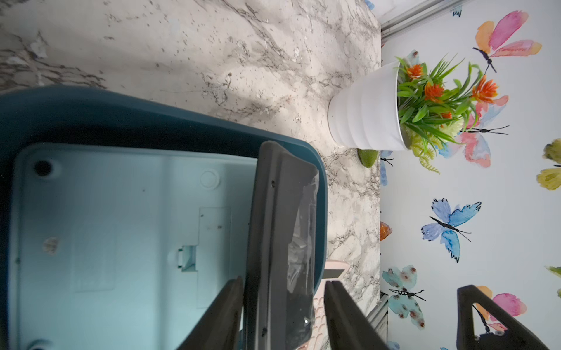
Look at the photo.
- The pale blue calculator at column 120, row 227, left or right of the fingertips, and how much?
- 9.2 cm to the left
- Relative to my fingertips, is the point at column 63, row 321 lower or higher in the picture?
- lower
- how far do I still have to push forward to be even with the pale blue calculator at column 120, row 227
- ~2.5 cm
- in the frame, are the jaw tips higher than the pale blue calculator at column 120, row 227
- no
